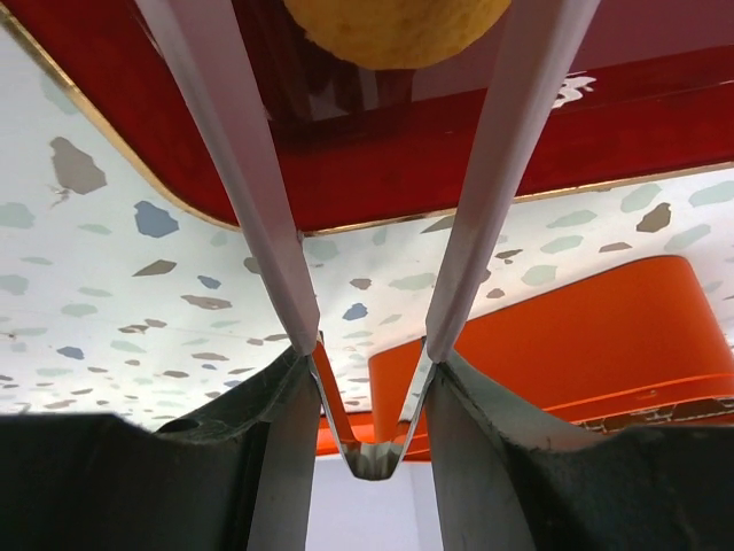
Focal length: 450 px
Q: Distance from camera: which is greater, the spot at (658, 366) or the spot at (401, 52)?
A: spot at (658, 366)
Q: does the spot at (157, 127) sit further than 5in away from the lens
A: No
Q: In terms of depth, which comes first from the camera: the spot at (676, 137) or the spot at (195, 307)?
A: spot at (676, 137)
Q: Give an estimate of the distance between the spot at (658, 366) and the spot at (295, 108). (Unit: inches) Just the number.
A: 6.5
